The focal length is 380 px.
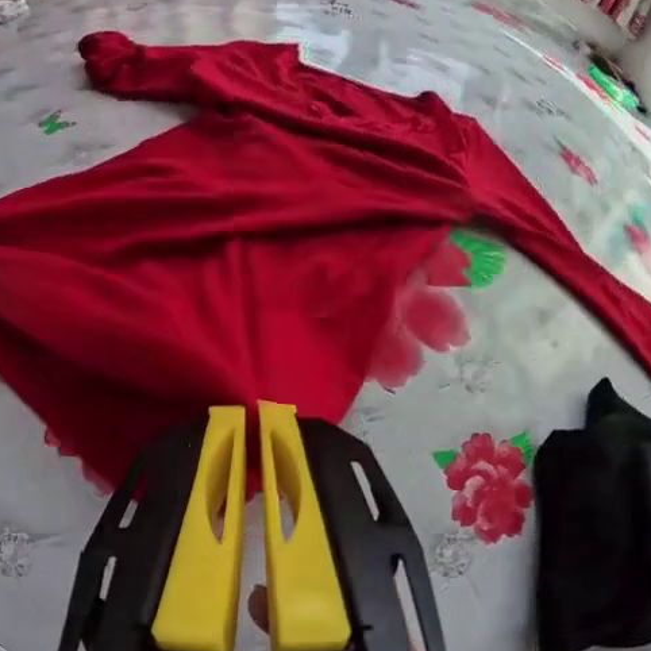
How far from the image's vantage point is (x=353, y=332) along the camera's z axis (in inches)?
15.35

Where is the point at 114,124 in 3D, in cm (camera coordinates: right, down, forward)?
(-28.8, -31.7, 47.8)

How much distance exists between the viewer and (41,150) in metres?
0.433

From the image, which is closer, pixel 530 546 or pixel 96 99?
pixel 530 546

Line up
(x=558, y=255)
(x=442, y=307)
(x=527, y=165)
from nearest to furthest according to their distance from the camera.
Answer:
(x=442, y=307) → (x=558, y=255) → (x=527, y=165)

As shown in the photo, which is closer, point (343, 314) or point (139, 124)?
point (343, 314)

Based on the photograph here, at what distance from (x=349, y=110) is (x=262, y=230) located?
30.2cm

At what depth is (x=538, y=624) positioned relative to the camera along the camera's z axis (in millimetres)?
294

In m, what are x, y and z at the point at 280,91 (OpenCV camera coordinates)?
(-0.051, -0.373, 0.555)

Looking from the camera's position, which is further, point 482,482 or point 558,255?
point 558,255

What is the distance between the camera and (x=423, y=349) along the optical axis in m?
0.404

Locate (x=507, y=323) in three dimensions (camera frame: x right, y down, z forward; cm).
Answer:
(22.3, -1.0, 45.3)

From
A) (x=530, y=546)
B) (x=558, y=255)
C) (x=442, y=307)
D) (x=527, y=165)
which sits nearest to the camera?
(x=530, y=546)

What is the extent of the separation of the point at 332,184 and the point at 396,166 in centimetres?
9.8

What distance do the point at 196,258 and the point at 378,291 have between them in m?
0.195

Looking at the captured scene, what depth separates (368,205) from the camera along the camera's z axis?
458mm

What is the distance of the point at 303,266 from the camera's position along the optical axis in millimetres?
410

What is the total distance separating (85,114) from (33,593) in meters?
0.654

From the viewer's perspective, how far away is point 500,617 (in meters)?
0.291

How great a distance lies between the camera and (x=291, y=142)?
0.496m

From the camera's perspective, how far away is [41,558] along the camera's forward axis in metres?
0.214

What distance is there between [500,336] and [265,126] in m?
0.401
